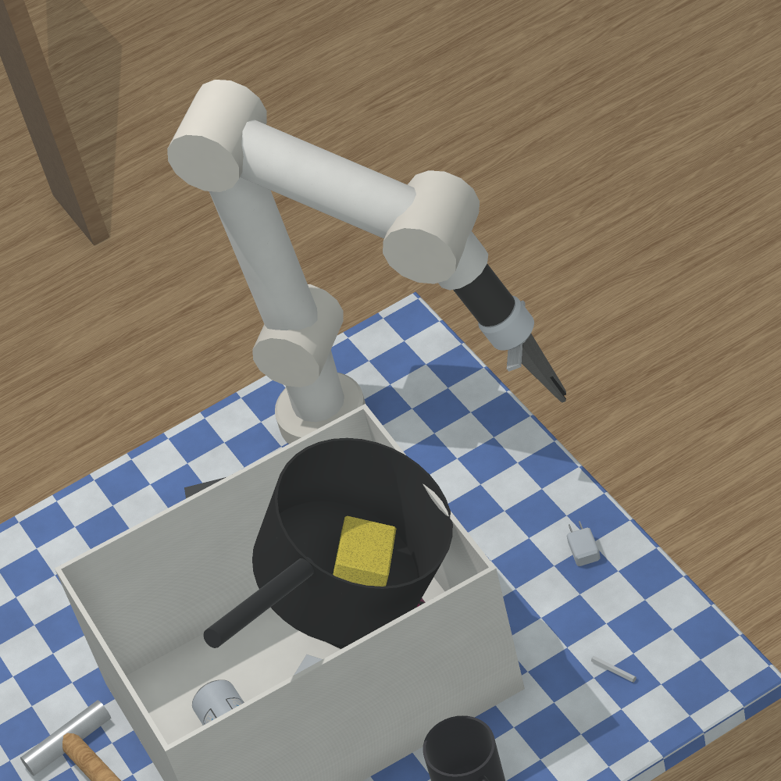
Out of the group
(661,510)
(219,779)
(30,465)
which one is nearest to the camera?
(219,779)

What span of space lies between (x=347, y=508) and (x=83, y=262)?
1.943 m

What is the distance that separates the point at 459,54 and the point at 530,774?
7.890ft

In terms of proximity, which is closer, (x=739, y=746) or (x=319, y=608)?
(x=319, y=608)

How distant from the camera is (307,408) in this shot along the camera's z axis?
304.4 cm

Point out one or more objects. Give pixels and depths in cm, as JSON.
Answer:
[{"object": "hammer", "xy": [73, 746], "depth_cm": 279.6}, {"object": "plug", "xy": [583, 546], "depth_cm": 286.7}]

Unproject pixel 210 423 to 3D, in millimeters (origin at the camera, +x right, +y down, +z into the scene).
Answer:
(-231, 43, 3140)

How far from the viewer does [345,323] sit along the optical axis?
437.7cm

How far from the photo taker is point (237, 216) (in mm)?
2814

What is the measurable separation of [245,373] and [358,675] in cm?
177.7

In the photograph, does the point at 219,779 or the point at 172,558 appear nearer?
the point at 219,779

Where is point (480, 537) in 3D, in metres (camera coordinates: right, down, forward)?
(0.108, 0.176, 2.930)

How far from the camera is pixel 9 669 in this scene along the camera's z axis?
2923 mm

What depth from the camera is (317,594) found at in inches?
102.55

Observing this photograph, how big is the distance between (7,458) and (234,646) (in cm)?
151.1

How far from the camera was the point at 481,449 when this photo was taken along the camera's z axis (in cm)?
302.6

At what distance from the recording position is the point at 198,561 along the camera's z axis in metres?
2.824

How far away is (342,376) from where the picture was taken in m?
3.105
